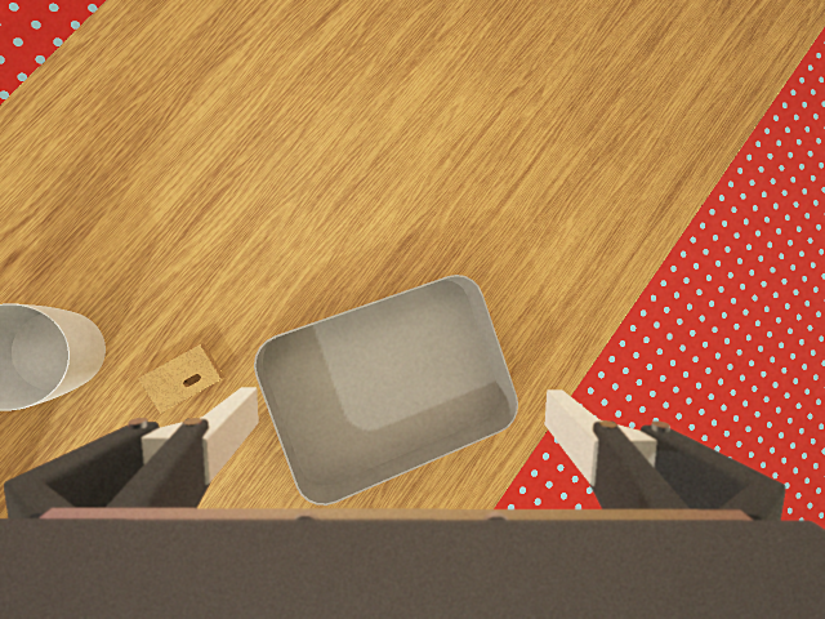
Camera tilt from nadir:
11°
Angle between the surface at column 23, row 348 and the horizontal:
0°
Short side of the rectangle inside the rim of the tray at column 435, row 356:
7.3 in
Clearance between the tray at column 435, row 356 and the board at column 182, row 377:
1.6 in
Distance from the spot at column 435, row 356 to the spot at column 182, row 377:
11.3 in
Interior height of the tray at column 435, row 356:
2.0 in
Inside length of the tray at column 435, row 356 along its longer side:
10.2 in
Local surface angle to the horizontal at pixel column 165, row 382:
0°
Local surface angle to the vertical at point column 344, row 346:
90°
